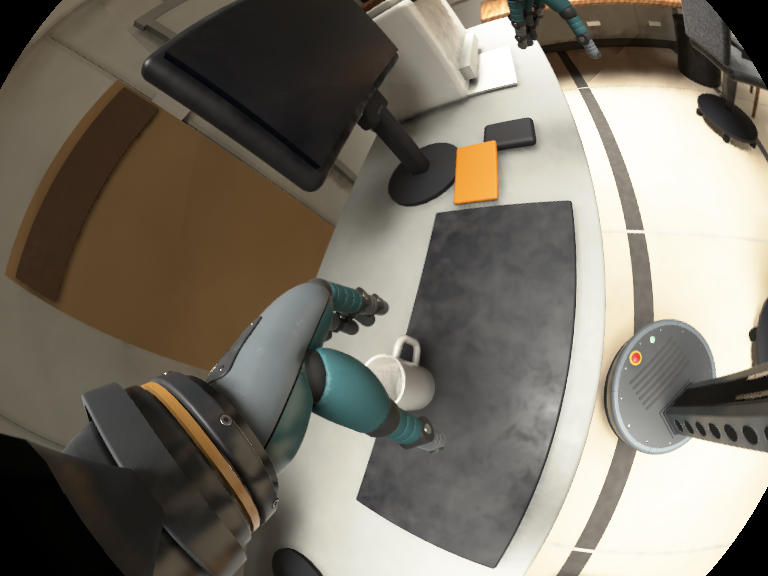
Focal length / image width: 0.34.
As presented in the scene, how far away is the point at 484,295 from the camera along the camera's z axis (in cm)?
39.4

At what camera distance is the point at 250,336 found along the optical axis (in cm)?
9.2

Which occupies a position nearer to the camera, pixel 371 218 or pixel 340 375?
pixel 340 375

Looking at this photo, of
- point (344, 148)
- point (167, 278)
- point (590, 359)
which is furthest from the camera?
point (344, 148)

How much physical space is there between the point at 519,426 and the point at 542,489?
0.347ft

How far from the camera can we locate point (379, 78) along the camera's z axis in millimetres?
449

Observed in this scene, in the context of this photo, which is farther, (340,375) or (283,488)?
(283,488)

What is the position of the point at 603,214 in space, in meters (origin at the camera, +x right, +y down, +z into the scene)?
(1.074, -0.360, 0.921)

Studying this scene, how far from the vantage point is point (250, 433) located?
0.190 feet

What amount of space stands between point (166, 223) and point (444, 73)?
1.088 metres

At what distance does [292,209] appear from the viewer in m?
1.156

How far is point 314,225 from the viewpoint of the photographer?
1.259 m

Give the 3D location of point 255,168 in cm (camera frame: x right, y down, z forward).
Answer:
(-63.5, -59.1, 108.7)

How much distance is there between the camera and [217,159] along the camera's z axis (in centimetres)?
84.5

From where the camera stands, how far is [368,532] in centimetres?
33.4

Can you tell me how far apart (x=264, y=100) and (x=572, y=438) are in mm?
612

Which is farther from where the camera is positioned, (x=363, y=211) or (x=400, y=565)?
(x=363, y=211)

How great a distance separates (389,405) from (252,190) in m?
1.159

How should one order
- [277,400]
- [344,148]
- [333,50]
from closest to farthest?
[277,400] < [333,50] < [344,148]

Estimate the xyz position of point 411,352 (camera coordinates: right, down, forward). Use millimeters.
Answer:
(47, 111, 436)

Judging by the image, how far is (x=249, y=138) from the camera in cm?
27.8

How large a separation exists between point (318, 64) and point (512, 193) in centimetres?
42.9

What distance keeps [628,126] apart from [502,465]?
1.965 meters
